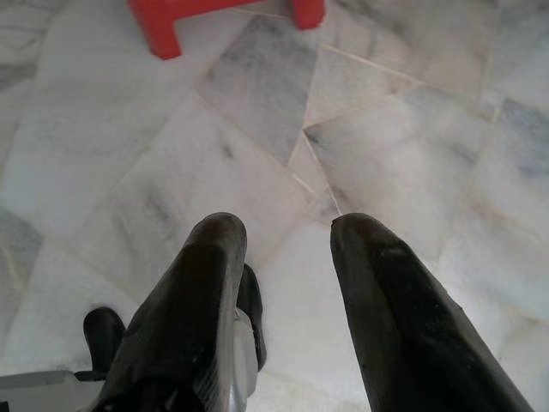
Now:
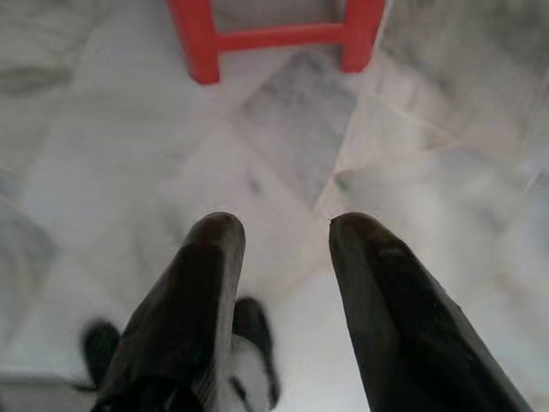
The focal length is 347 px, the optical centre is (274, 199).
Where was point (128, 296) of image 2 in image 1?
[117, 275]
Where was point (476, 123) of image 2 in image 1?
[436, 62]
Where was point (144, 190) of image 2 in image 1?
[120, 169]
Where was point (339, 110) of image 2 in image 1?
[300, 67]
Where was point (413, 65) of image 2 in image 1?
[367, 14]
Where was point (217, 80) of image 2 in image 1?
[178, 53]
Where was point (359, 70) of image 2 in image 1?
[315, 26]
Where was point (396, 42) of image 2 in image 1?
out of view
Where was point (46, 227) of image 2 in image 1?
[28, 218]
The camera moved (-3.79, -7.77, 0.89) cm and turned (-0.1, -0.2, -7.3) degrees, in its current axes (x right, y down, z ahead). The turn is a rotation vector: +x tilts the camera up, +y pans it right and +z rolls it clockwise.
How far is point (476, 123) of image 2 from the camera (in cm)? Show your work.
Same point in image 1: (436, 62)
Lens distortion: small
With the camera's turn undone = (436, 62) rotated by (0.1, 0.2, 7.3) degrees = (454, 83)
Disparity in y = 83 - 123 = -40 px
Pixels from centre = 83 - 199 = -116 px
Depth = (focal length * move down - pixels from centre * move ahead) / disparity = (347 * (-7.77) - (-116) * 0.89) / (-40) = (-2696.19 - (-103.24)) / (-40) = -2592.95 / (-40) = 64.8 cm
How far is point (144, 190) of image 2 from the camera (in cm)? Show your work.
Same point in image 1: (120, 169)
Lens distortion: small
With the camera's turn undone = (120, 169) rotated by (0.1, 0.2, 7.3) degrees = (127, 149)
Disparity in y = 149 - 190 = -41 px
Pixels from centre = 149 - 199 = -50 px
Depth = (focal length * move down - pixels from centre * move ahead) / disparity = (347 * (-7.77) - (-50) * 0.89) / (-41) = (-2696.19 - (-44.5)) / (-41) = -2651.69 / (-41) = 64.7 cm
